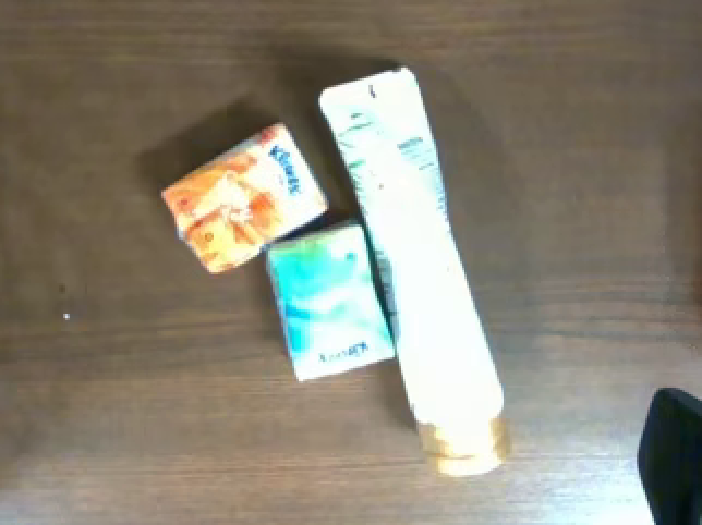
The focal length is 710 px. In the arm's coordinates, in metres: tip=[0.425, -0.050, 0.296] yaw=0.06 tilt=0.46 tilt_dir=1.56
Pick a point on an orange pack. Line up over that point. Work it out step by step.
Orange pack: pixel (249, 194)
Spot straight below the gripper: (279, 250)
Offset right in the picture ≈ -0.015 m
Offset up in the picture ≈ 0.028 m
Picture right, in the arm's axes = (cos(yaw), sin(yaw)) = (cos(0.06), sin(0.06)) = (0.998, 0.060)
Picture up, in the arm's axes = (-sin(yaw), cos(yaw)) = (-0.060, 0.998)
Move = offset right × picture right + offset up × picture up = -0.015 × (0.998, 0.060) + 0.028 × (-0.060, 0.998) = (-0.017, 0.027) m
New position = tip + move = (0.425, -0.050) + (-0.017, 0.027) = (0.408, -0.023) m
Length of the move = √((-0.017)² + 0.027²) = 0.032 m
Lined up before moving (within 0.02 m)? 0.032 ≥ 0.02, so no
